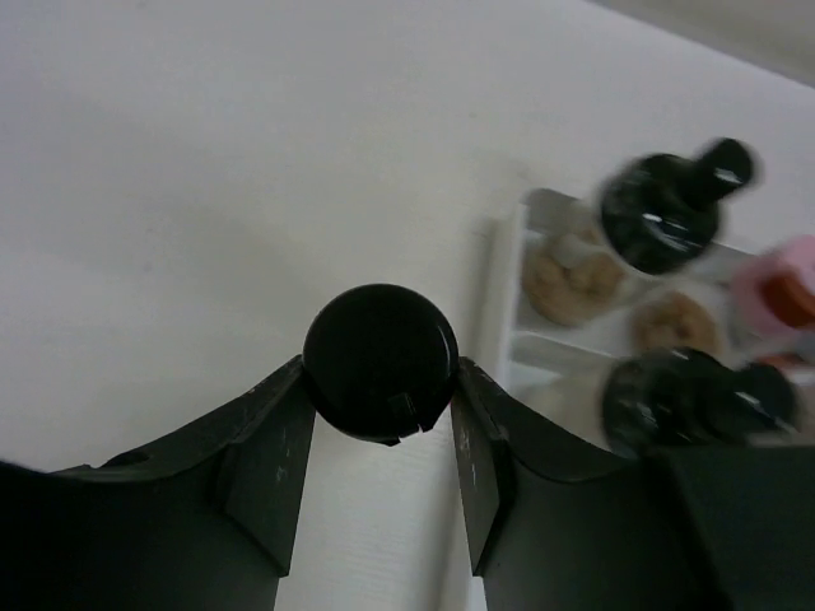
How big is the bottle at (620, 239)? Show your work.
True size: about 14.5 cm
Endpoints: (531, 301), (749, 152)
Size in pixels = sqrt((749 - 531)^2 + (301 - 152)^2) = 264 px
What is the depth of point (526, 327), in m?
0.315
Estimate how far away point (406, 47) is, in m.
0.377
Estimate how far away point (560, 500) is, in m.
0.049
